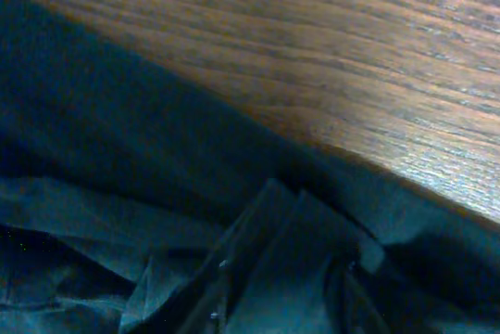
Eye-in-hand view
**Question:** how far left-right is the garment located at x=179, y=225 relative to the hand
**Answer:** 3.4 centimeters left

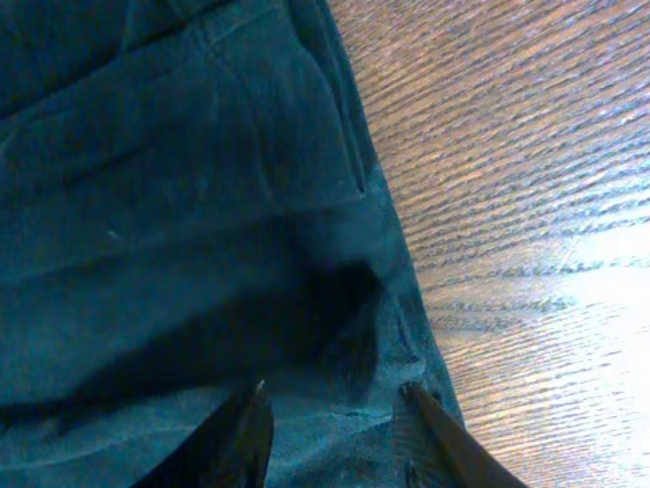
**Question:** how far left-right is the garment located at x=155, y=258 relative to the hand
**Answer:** 5.8 centimeters left

